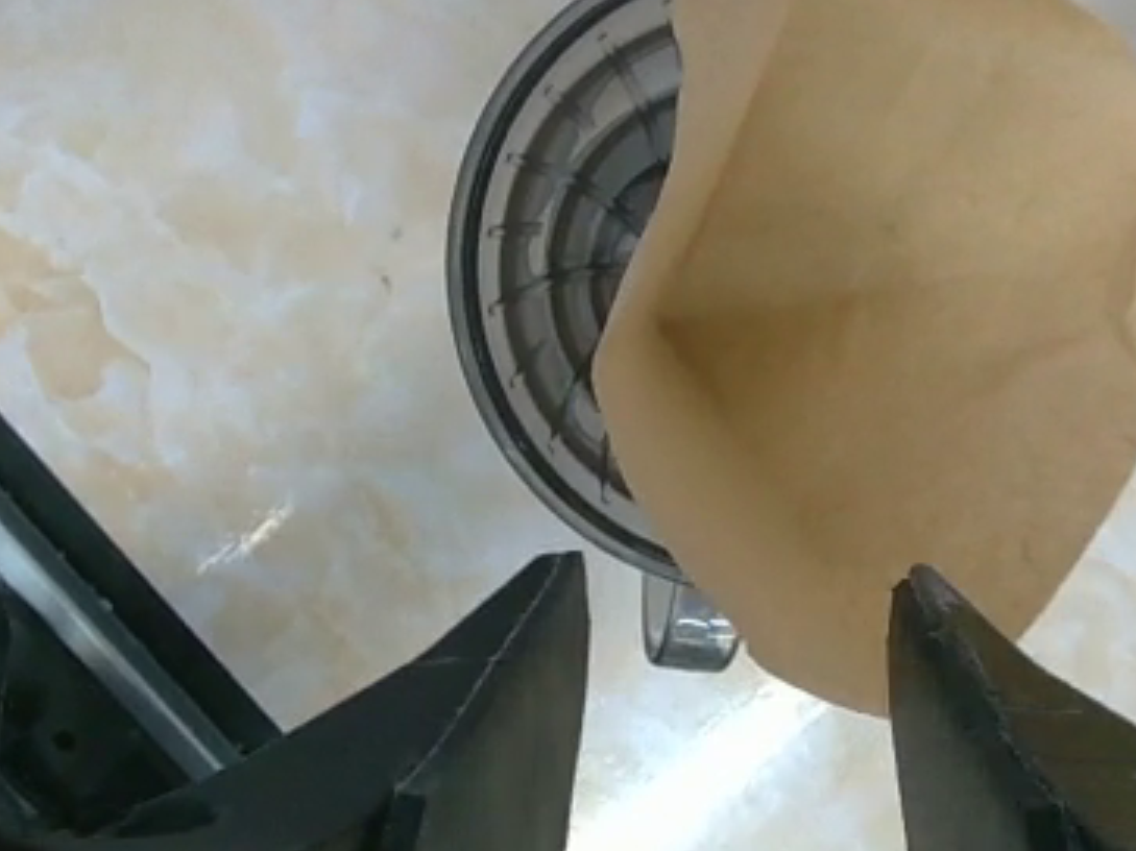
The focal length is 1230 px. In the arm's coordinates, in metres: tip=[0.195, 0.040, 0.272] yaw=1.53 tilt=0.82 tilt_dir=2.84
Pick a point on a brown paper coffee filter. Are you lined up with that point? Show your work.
Brown paper coffee filter: pixel (890, 342)
Where the gripper would land if it went straight down: (649, 529)
Error right in the picture ≈ 0.039 m
Error up in the picture ≈ 0.030 m
Picture right, in the arm's axes = (cos(yaw), sin(yaw)) = (cos(1.53), sin(1.53)) = (0.041, 0.999)
Picture up, in the arm's axes = (-sin(yaw), cos(yaw)) = (-0.999, 0.041)
Move = error right × picture right + error up × picture up = 0.039 × (0.041, 0.999) + 0.030 × (-0.999, 0.041) = (-0.028, 0.040) m
New position = tip + move = (0.195, 0.040) + (-0.028, 0.040) = (0.167, 0.080) m
Distance to move = √((-0.028)² + 0.040²) = 0.049 m
Lined up (within 0.02 m)? 0.049 ≥ 0.02, so no
